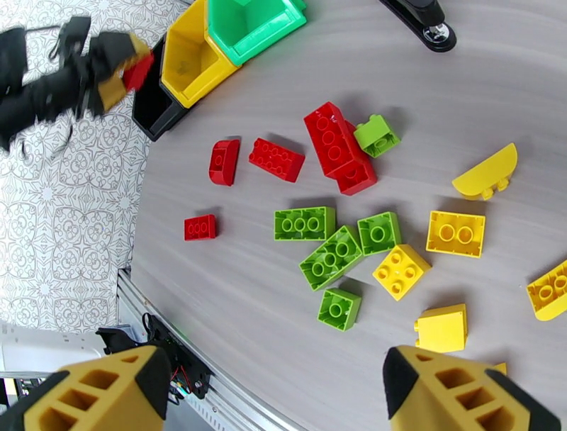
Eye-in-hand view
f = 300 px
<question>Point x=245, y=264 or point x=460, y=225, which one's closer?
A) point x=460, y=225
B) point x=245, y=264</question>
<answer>A</answer>
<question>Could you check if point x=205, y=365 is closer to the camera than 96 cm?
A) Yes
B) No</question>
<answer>A</answer>
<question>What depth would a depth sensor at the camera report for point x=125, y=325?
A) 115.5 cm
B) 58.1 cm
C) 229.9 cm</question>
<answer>B</answer>
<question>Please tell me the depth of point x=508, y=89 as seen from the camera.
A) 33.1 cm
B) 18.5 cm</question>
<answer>B</answer>
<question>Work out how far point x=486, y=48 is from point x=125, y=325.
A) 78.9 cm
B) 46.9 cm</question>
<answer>A</answer>
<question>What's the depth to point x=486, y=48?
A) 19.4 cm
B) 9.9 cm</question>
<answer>A</answer>
